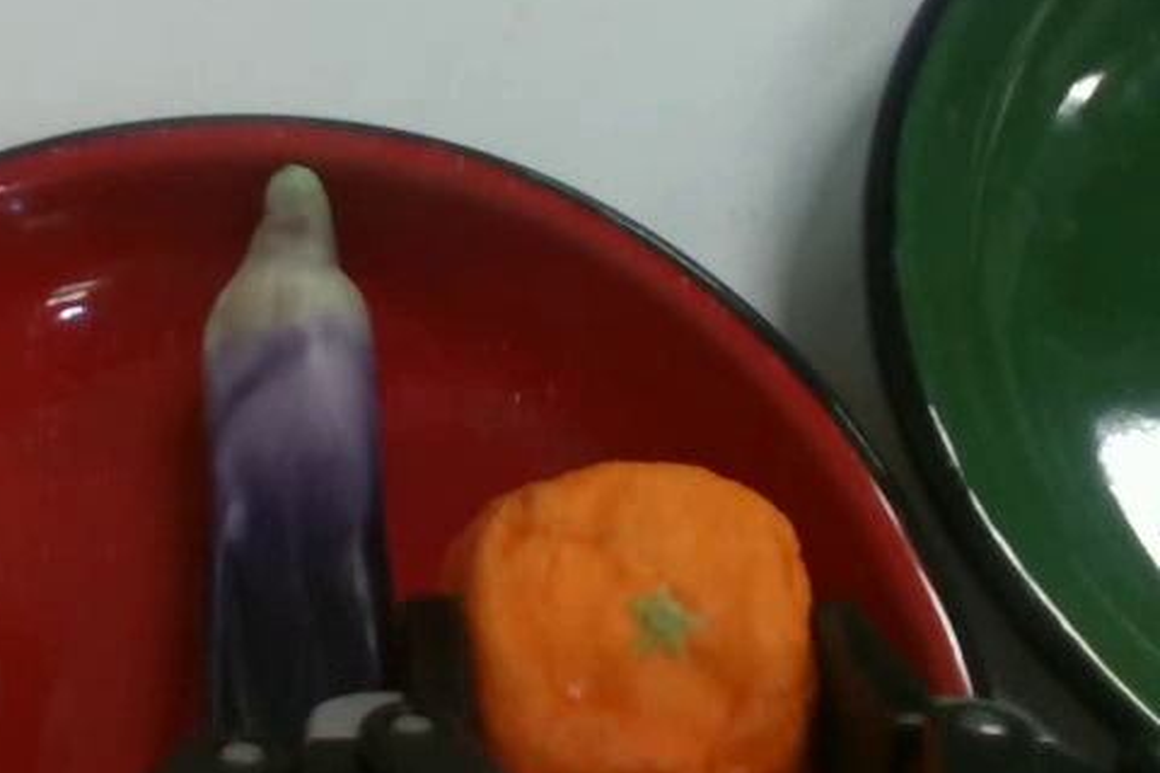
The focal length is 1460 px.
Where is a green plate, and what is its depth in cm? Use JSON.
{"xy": [1018, 136], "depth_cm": 25.8}
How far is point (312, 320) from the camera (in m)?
0.239
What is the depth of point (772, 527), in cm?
17.6
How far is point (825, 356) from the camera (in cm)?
26.4
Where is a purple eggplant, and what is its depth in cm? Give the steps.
Location: (303, 583)
Opposite edges: (213, 455), (377, 452)
Size in pixels = √((377 - 213)² + (455 - 452)²) = 164 px
True size ≈ 2.6 cm
Distance = focal length · true size / size in pixels = 1460 · 2.6 / 164 = 23.1 cm
